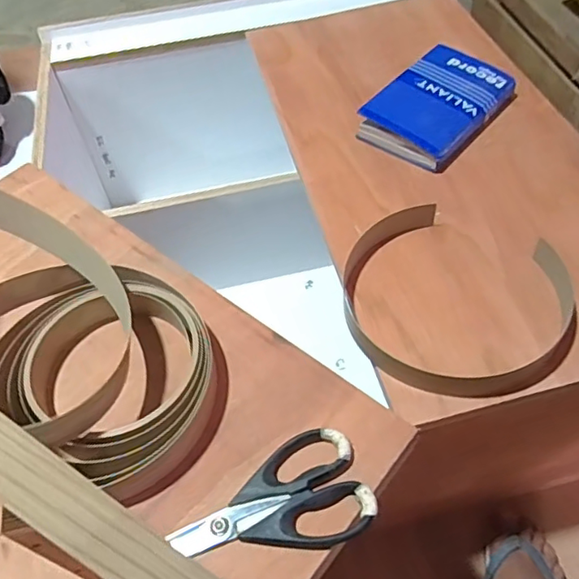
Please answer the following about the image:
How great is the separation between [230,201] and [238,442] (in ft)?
1.85

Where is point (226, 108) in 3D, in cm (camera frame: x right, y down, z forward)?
(-13.2, -37.9, 117.3)

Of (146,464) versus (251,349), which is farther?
(251,349)

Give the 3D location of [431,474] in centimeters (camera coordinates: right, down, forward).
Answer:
(20.1, 26.2, 78.7)

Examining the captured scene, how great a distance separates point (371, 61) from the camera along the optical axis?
0.98 metres

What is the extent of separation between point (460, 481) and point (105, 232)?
59.1cm

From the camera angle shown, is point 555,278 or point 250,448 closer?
point 250,448

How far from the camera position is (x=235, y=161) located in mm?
1249

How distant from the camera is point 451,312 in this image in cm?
61.9

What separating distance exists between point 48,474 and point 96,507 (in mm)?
34

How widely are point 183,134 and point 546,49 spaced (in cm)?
113.6

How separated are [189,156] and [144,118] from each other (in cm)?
12.3

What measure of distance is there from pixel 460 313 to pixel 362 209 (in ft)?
0.64

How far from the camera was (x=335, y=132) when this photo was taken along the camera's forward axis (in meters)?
0.83

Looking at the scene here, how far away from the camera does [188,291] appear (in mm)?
609

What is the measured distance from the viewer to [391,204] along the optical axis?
2.429 feet

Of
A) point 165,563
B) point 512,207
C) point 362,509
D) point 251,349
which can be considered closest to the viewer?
point 165,563

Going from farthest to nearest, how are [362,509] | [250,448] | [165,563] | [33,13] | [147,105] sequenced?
[33,13] > [147,105] > [250,448] > [362,509] > [165,563]

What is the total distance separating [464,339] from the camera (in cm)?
60.1

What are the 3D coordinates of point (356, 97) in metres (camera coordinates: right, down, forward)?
(0.107, -0.308, 0.896)

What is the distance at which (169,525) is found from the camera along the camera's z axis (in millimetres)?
465

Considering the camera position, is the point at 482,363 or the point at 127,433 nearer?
the point at 127,433

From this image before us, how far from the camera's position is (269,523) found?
1.488 ft
